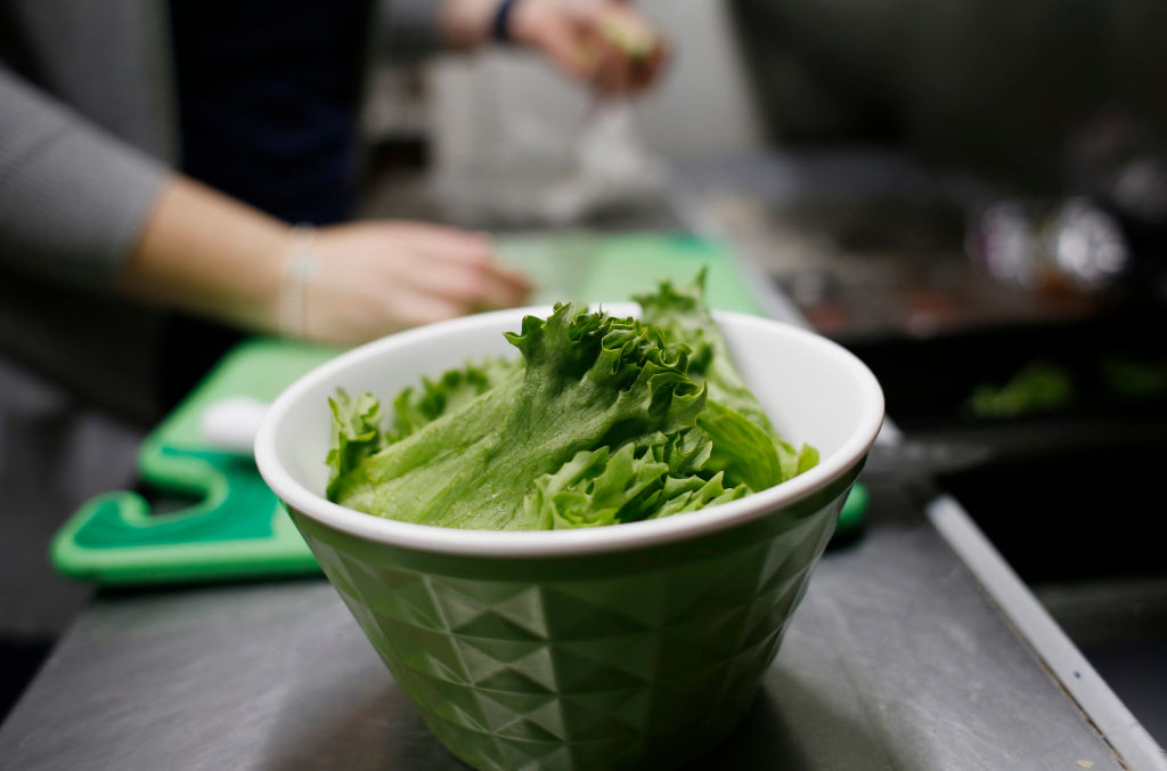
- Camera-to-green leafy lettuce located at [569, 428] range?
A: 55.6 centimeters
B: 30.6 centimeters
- B
